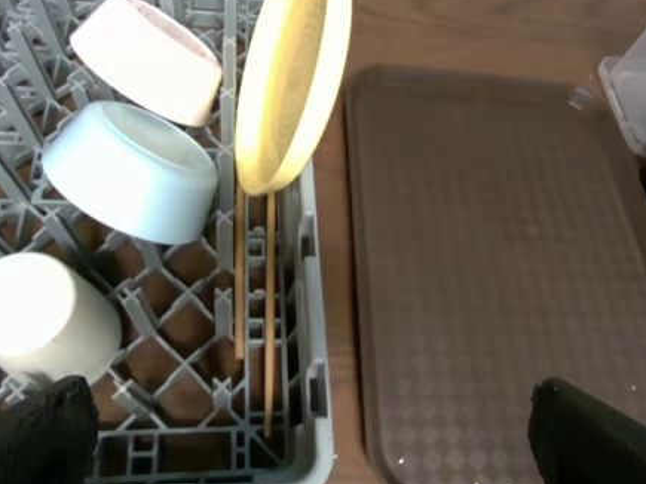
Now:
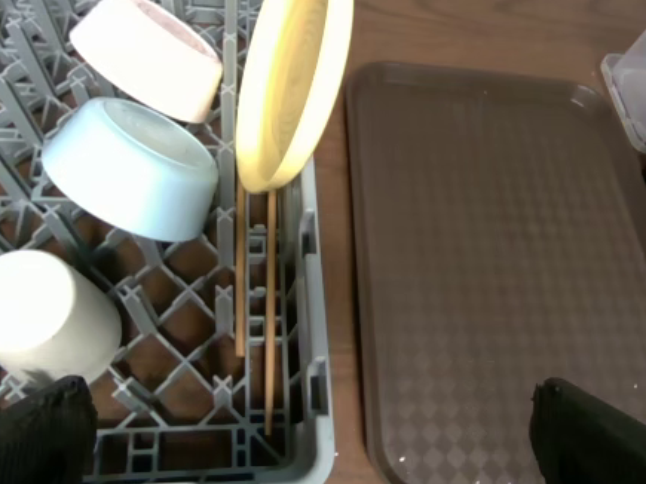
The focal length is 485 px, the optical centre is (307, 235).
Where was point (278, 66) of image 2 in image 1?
[277, 69]
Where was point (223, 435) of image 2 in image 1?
[222, 437]
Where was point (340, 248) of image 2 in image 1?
[340, 251]
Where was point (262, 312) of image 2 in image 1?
[261, 314]
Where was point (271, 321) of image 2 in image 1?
[270, 323]
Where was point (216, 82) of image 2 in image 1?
[215, 85]
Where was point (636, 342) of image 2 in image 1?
[634, 344]
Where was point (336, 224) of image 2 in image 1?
[335, 227]
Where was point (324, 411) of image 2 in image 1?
[323, 413]
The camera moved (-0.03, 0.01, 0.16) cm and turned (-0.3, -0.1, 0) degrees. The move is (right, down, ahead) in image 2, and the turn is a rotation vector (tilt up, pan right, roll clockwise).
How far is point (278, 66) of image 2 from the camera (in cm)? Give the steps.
Same point in image 1: (277, 69)
Lens distortion: small
Without the rotation = (277, 69) rotated by (0.3, 0.1, 0) degrees = (278, 66)
Disparity in x = 278 - 278 = 0 px, too small to triangulate
Depth by eye ≈ 40.7 cm
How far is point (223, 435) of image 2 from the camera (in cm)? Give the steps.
Same point in image 1: (222, 437)
Lens distortion: small
Without the rotation = (222, 437) rotated by (0.3, 0.1, 0) degrees = (223, 434)
Disparity in y = 434 - 435 = -1 px, too small to triangulate
Depth by eye ≈ 33.2 cm
